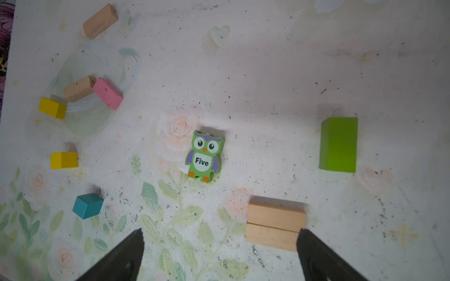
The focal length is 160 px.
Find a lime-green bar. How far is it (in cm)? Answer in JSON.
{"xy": [338, 144], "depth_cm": 18.5}
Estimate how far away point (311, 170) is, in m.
0.217
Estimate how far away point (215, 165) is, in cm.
23.5
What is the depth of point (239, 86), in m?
0.249
